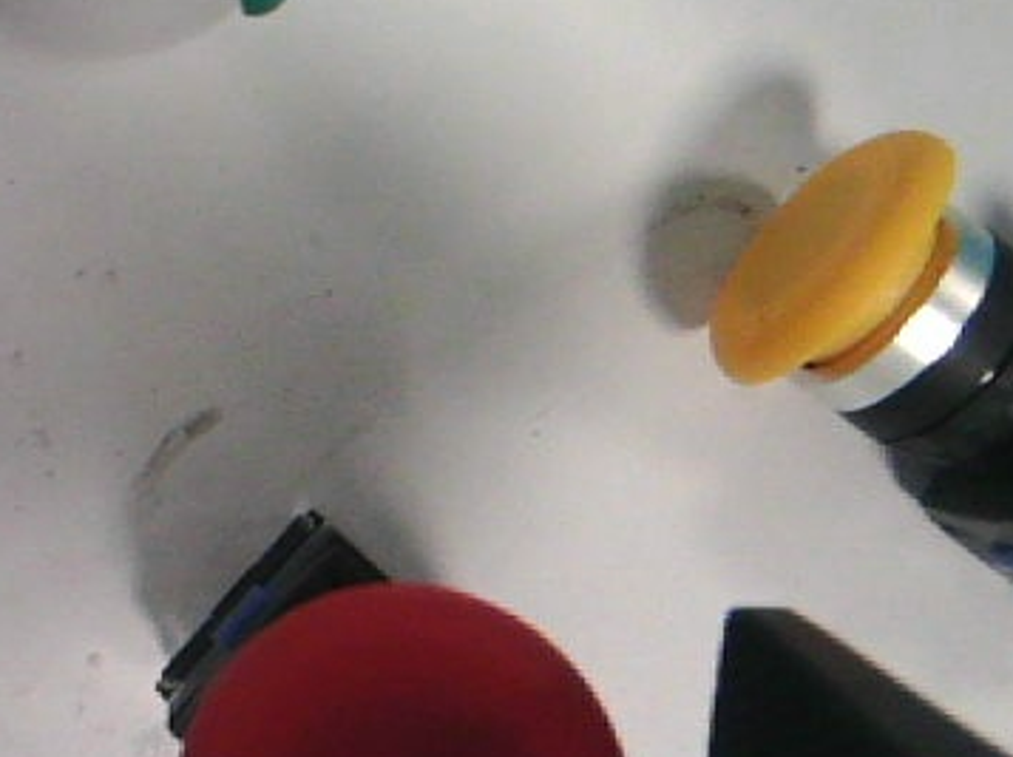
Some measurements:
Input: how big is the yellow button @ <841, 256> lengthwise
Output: My estimate is 3.8 centimetres.
